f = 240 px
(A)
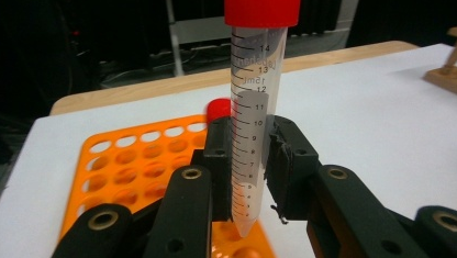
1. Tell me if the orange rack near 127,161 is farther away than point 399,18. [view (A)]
no
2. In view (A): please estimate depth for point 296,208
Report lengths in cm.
8.0
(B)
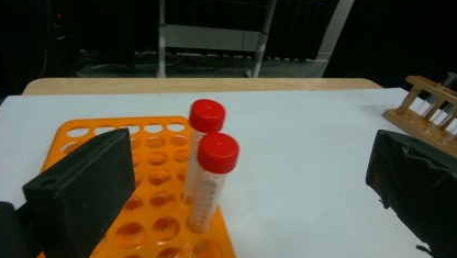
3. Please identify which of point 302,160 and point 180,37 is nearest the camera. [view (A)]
point 302,160
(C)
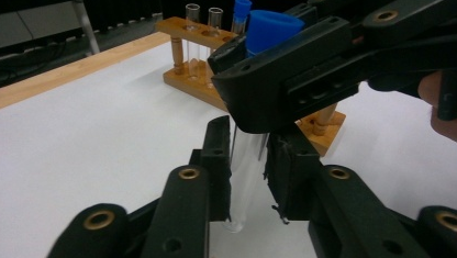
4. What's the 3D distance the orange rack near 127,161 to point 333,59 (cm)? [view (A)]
48.8
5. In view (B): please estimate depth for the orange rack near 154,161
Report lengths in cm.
20.7
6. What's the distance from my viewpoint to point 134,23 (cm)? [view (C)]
219.9
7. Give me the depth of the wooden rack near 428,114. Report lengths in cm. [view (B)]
43.8
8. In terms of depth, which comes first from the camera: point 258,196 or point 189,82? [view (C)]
point 258,196
